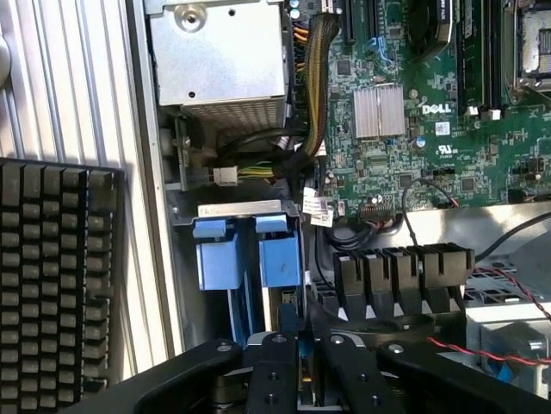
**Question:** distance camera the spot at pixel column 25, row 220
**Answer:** That's 31.4 cm.

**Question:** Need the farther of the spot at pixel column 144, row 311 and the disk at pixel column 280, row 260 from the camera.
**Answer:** The farther one is the spot at pixel column 144, row 311.

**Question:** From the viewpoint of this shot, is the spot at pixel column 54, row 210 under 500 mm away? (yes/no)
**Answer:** yes

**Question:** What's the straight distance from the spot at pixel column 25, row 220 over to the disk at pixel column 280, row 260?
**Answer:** Close to 27.0 cm.

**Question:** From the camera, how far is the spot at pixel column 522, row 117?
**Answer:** Its depth is about 30.9 cm.

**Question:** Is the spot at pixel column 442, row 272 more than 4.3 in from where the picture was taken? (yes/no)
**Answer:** yes

